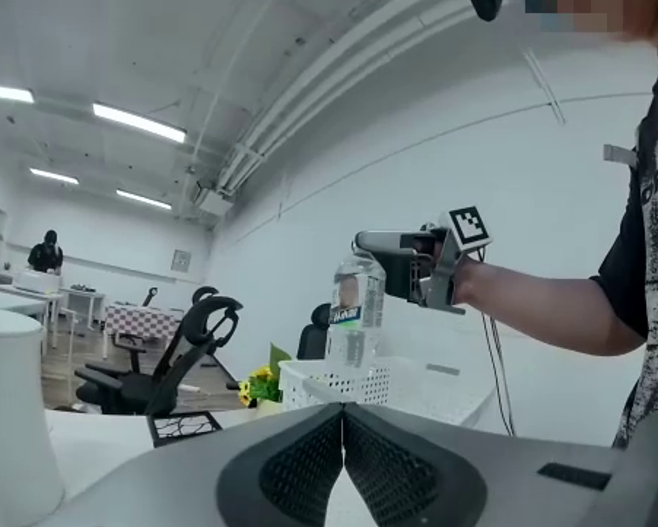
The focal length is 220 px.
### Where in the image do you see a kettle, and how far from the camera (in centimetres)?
I can't answer that: there isn't a kettle in the photo.

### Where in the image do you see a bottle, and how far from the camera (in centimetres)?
355,305, 27 cm

